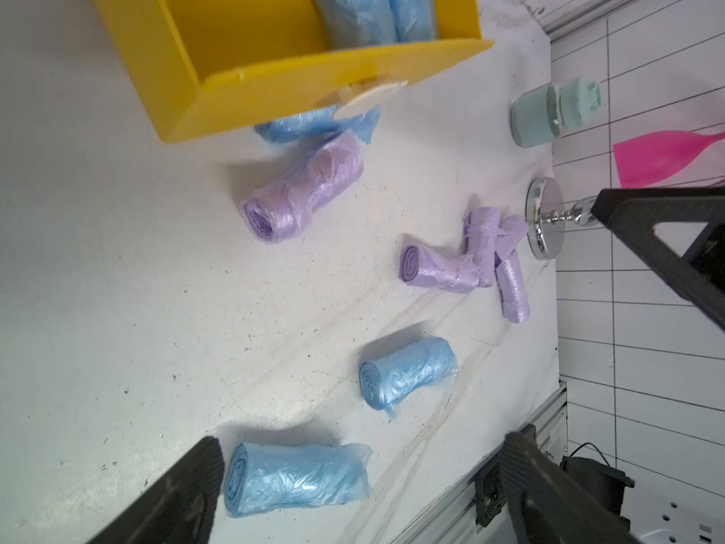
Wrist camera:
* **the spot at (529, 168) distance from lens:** 57 centimetres
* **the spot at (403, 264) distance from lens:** 33 centimetres
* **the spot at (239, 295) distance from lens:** 22 centimetres
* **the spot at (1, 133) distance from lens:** 14 centimetres
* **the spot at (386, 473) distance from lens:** 32 centimetres
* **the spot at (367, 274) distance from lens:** 30 centimetres
